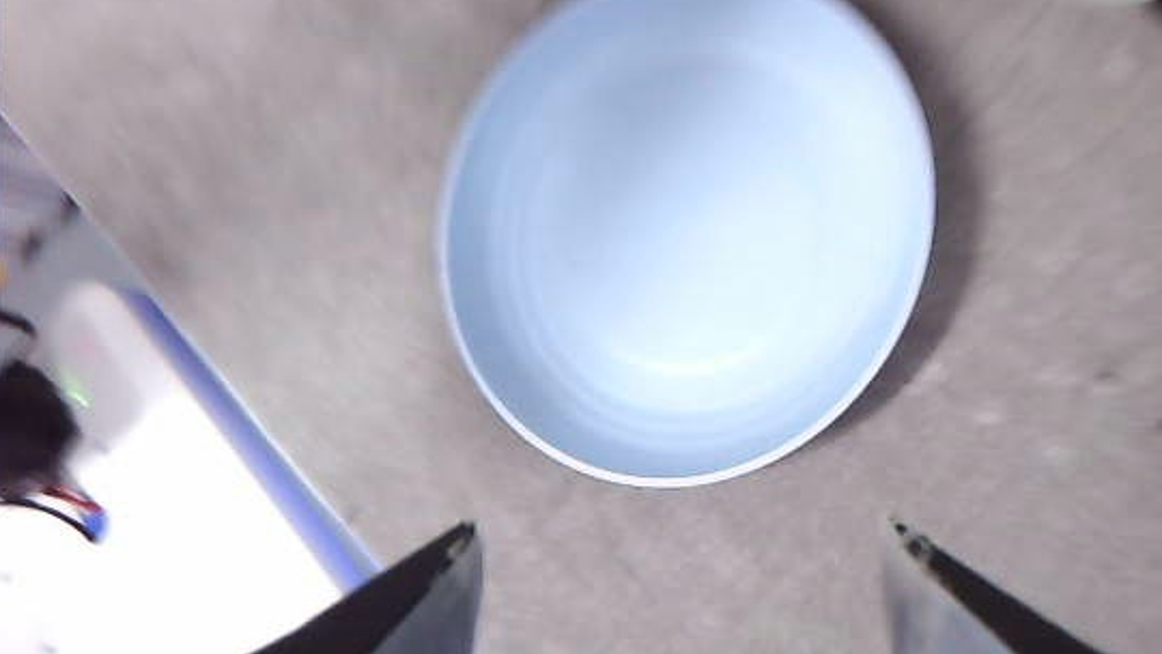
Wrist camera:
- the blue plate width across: 19.8 cm
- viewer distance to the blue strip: 43.9 cm
